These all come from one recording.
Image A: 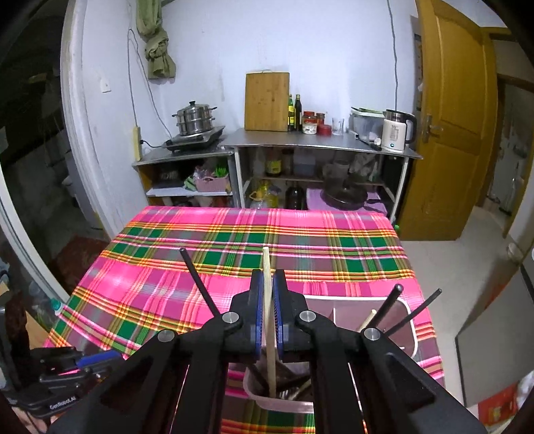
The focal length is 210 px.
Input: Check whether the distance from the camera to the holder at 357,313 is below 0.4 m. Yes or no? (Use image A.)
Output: yes
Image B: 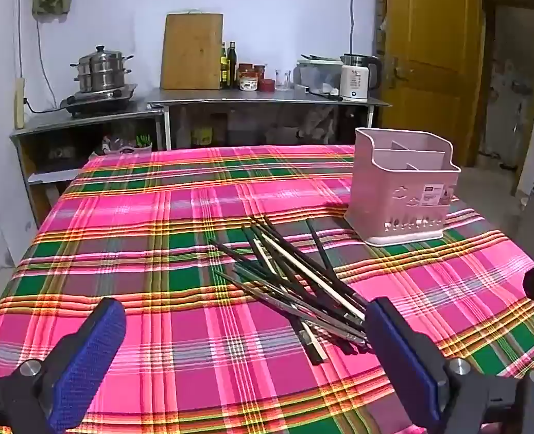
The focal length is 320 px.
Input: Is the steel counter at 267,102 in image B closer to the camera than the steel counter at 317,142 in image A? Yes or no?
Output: no
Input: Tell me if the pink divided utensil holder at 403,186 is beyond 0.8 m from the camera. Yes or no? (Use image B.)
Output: no
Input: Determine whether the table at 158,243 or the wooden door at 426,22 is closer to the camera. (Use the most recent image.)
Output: the table
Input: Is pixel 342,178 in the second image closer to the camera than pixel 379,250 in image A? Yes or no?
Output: no
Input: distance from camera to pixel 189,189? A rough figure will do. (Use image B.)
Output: 0.54 m
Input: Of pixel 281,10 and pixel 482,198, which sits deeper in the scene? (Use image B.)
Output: pixel 482,198
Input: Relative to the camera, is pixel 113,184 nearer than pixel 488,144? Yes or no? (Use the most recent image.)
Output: yes
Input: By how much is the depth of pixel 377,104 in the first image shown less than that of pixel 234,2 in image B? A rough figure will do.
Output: 0.26 m
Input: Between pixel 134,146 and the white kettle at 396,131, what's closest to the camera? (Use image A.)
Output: the white kettle at 396,131
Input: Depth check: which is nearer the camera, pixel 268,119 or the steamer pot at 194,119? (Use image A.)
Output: the steamer pot at 194,119
